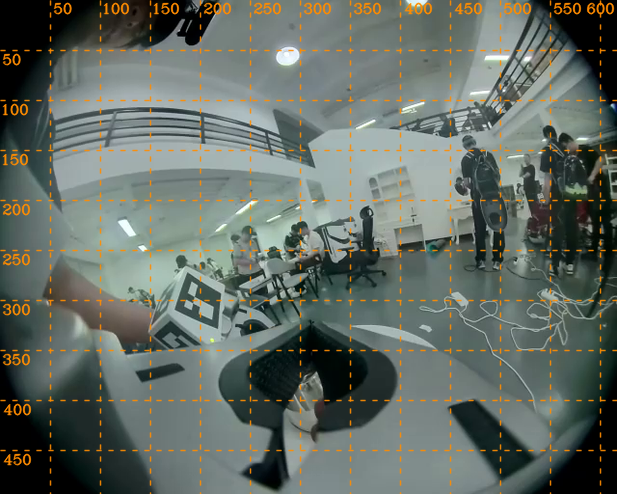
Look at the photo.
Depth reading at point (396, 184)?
Around 11.6 ft.
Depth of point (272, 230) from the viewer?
Around 27.9 ft.
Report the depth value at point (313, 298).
Around 8.9 ft.
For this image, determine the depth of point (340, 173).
Around 14.4 ft.
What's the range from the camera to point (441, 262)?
Around 7.6 ft.
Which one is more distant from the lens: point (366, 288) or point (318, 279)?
Point (318, 279).
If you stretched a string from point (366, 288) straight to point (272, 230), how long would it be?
Around 23.2 ft.
